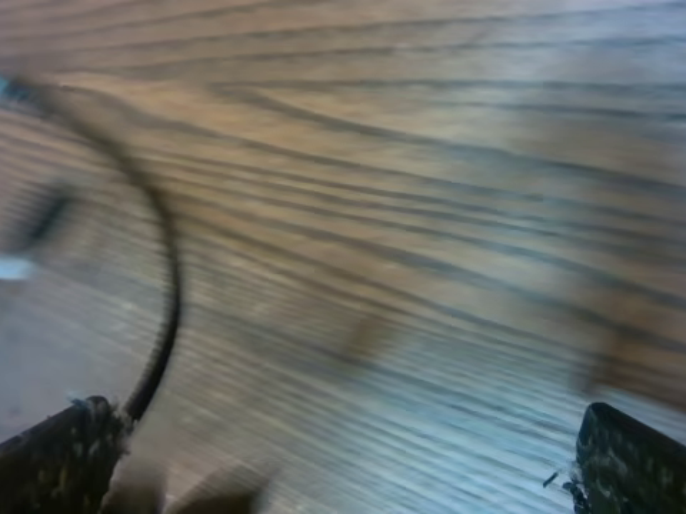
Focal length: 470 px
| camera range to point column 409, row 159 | 12 cm. |
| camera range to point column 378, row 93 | 12 cm. |
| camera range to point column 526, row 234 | 11 cm. |
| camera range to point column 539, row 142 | 10 cm. |
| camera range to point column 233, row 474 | 17 cm. |
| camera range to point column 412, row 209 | 12 cm. |
